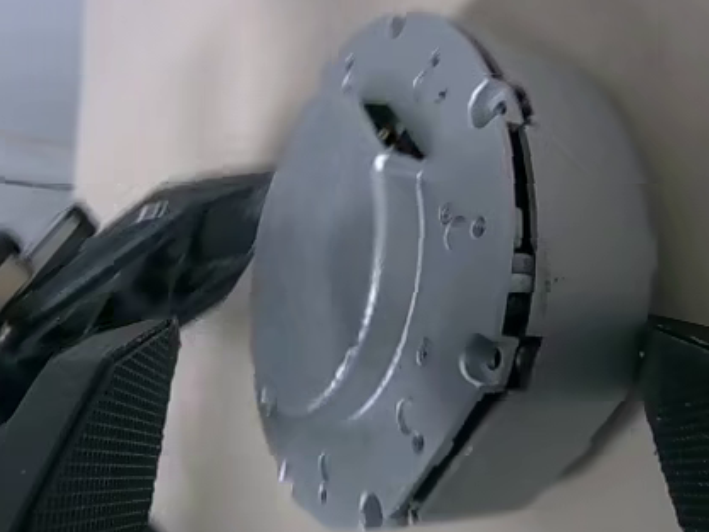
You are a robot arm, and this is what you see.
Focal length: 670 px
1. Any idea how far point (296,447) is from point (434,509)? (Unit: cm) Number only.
3.1
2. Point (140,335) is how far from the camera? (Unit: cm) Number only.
8.5
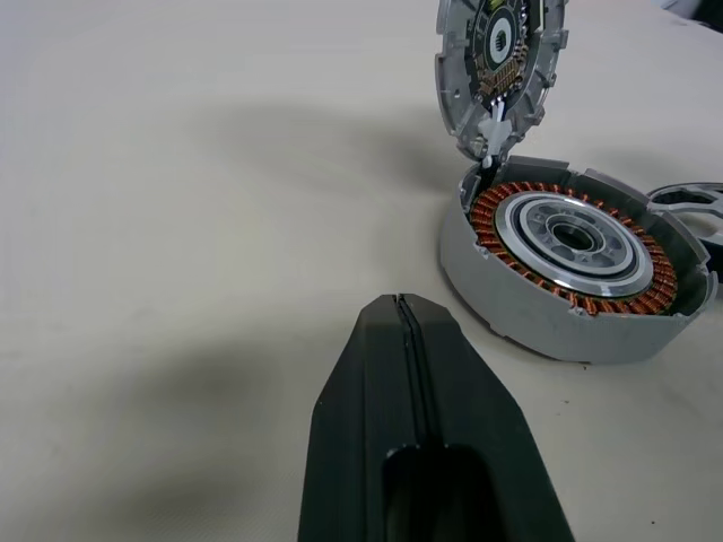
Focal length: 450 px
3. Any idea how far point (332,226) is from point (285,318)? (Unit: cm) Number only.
5.2
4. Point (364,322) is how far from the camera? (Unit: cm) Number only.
8.0
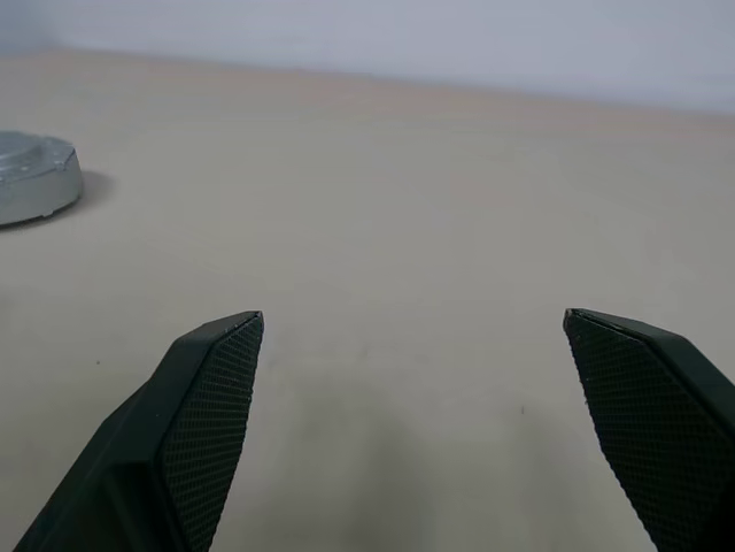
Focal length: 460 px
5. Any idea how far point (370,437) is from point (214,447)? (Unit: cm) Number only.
8.9
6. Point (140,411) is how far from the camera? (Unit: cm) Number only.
6.3
